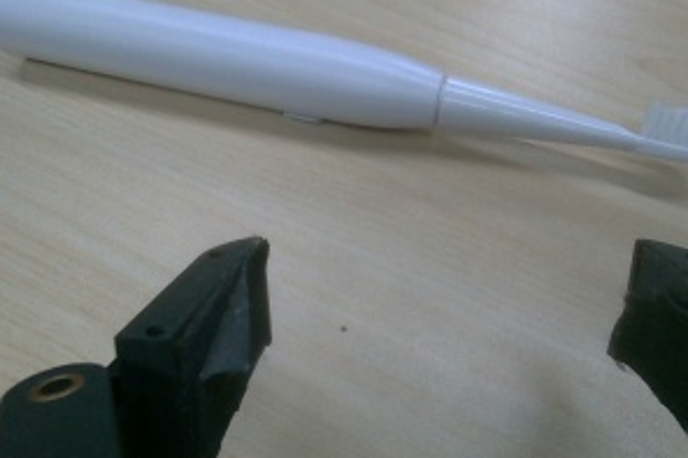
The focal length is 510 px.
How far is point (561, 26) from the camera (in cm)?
19.0
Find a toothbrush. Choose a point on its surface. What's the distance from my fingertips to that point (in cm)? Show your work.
Where the fingertips would meet: pixel (438, 261), depth ≈ 11.2 cm
Toothbrush: pixel (319, 75), depth ≈ 14.6 cm
Ahead = object depth - fingertip depth = 14.6 - 11.2 = 3.4 cm
Right of the fingertips ≈ -3.2 cm
Down from the fingertips ≈ -5.2 cm
Total distance = √(ahead² + right² + down²) = √(3.4² + (-3.2)² + (-5.2)²) = 7.0 cm
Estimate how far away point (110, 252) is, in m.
0.139
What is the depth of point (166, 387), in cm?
6.3
